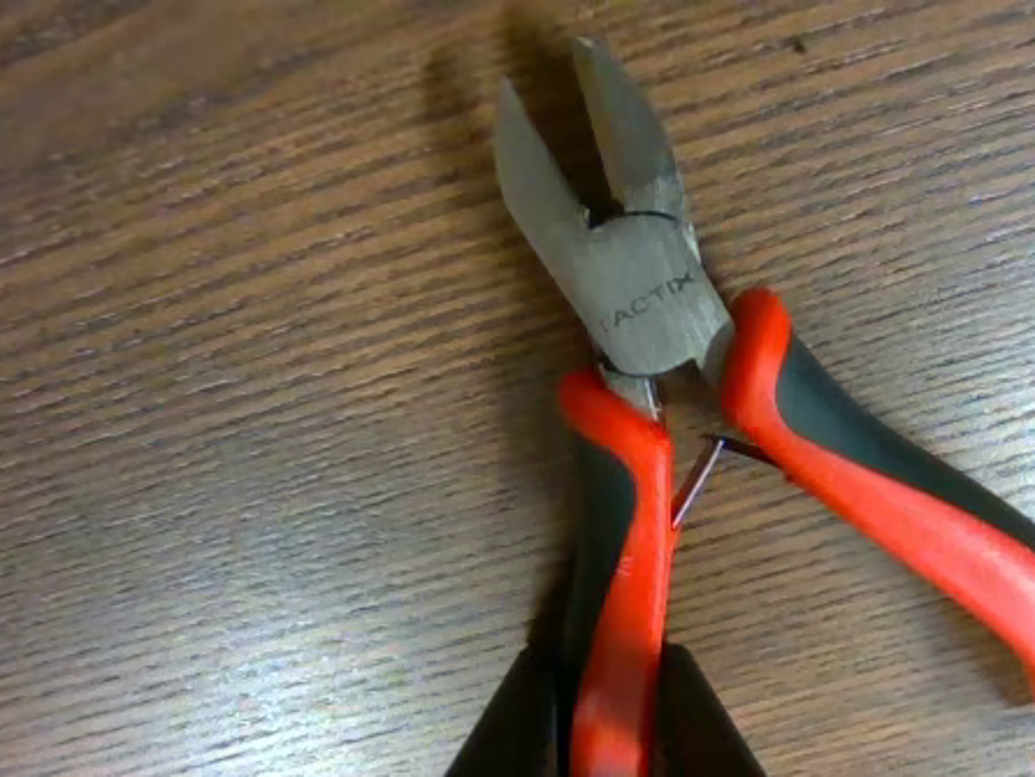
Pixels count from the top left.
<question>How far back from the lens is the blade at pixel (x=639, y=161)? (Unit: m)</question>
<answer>0.07 m</answer>
